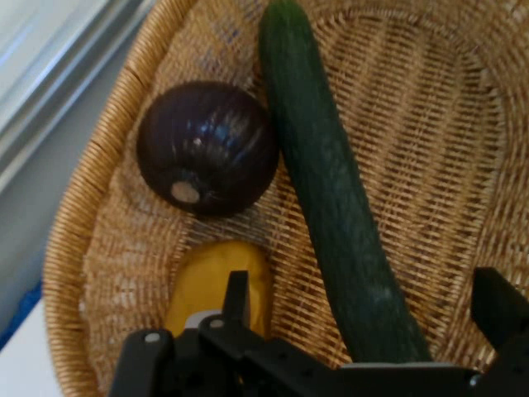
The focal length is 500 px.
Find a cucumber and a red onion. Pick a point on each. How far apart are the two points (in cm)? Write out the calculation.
Cucumber: pixel (331, 190), depth ~ 26.3 cm
Red onion: pixel (207, 149), depth ~ 26.5 cm
Difference across the image ~ 6.9 cm
Depth difference = 26.5 - 26.3 = 0.2 cm
Distance = sqrt(difference across the image**2 + depth difference**2) = sqrt(6.9**2 + 0.2**2) = 6.9 cm
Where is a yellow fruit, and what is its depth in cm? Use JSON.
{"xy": [216, 285], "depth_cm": 26.3}
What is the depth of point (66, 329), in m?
0.261
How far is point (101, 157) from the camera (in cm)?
27.7
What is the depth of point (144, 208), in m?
0.314
